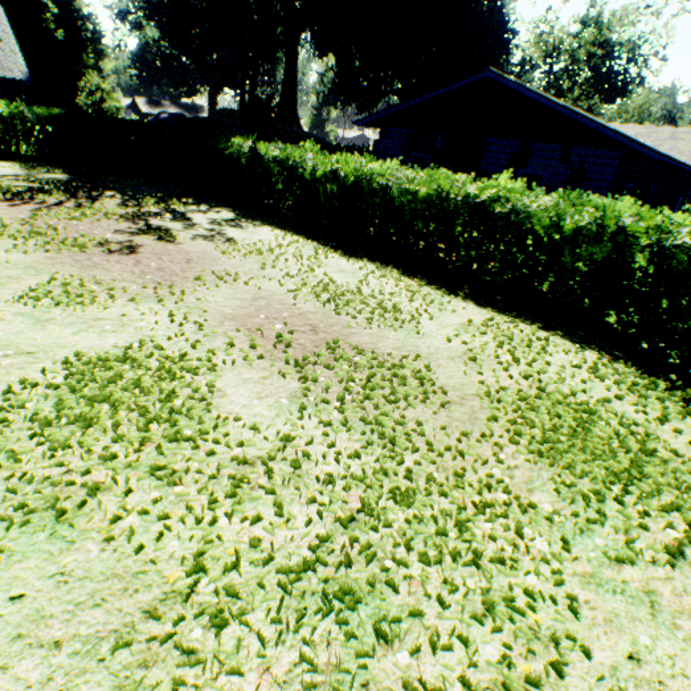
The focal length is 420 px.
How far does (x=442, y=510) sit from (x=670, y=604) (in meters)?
1.75

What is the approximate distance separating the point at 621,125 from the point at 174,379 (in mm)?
30858

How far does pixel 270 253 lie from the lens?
1020cm

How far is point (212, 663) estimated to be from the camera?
251cm

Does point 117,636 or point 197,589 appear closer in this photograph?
point 117,636

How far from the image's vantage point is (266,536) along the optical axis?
3263 millimetres

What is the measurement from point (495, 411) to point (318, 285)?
14.8ft

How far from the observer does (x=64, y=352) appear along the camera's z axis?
5288mm

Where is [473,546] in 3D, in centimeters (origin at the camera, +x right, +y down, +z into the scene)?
(97, 154, 339)

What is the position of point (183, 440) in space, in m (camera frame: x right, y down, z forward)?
(-1.58, 0.91, 4.08)

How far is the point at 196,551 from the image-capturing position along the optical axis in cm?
302

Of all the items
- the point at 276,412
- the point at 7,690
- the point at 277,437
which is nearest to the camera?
the point at 7,690

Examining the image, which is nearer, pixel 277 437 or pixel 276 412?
pixel 277 437

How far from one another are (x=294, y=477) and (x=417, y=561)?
119 cm

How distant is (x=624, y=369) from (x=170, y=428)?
693cm

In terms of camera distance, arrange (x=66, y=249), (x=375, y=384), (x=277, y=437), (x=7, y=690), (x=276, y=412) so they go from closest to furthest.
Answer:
(x=7, y=690) < (x=277, y=437) < (x=276, y=412) < (x=375, y=384) < (x=66, y=249)

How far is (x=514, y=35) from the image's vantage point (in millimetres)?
45267

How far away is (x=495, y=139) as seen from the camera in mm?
16366

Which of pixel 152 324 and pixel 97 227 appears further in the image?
pixel 97 227

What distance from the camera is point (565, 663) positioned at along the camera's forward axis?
2822mm

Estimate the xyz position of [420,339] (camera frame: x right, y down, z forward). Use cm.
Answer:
(120, -11, 694)

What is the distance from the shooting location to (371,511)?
11.6ft

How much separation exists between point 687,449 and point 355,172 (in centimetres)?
981
